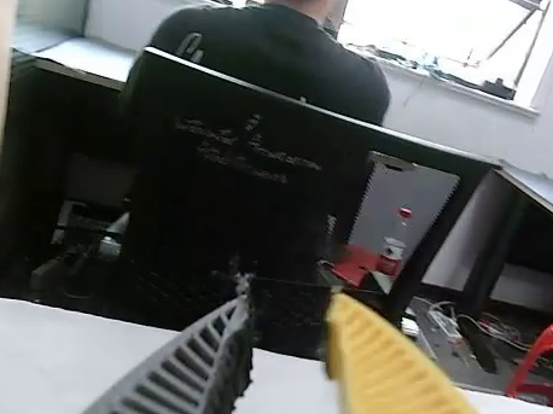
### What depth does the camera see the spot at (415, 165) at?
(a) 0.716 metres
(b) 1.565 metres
(a) 0.716 metres

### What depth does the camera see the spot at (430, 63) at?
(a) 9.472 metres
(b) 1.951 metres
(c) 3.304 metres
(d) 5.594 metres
(b) 1.951 metres

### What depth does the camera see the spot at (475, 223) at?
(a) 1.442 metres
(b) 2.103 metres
(b) 2.103 metres

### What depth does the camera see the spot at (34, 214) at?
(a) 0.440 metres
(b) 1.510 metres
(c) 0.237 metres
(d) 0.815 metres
(b) 1.510 metres

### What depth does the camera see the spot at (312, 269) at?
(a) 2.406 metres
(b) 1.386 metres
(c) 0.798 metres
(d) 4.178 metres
(c) 0.798 metres

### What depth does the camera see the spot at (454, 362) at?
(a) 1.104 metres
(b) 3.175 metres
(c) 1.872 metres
(c) 1.872 metres

